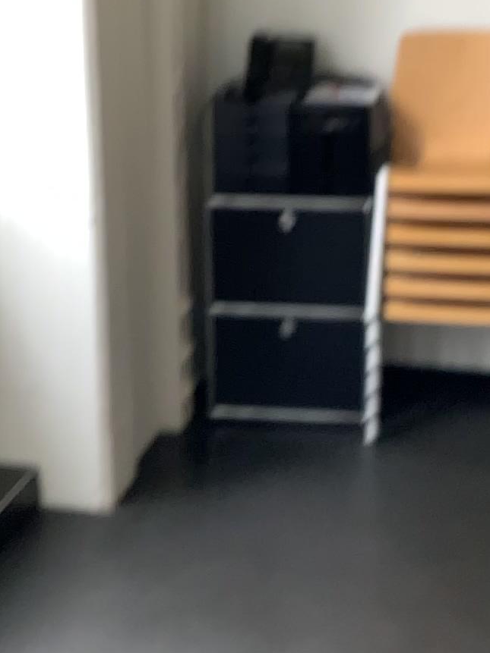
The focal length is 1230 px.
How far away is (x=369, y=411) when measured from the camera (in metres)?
3.80

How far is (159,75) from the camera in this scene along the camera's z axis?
11.4 ft

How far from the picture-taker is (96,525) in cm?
328

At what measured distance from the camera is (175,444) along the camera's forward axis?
12.3ft

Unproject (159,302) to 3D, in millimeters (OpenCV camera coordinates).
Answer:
(-252, -70, 3617)

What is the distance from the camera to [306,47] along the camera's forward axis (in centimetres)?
397

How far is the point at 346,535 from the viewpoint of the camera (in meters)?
3.20

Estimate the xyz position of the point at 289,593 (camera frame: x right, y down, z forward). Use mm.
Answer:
(106, 621, 2950)

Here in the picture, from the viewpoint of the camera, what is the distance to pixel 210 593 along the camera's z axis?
2957 mm

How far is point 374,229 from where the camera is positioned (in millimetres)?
3643

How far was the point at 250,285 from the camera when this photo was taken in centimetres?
387
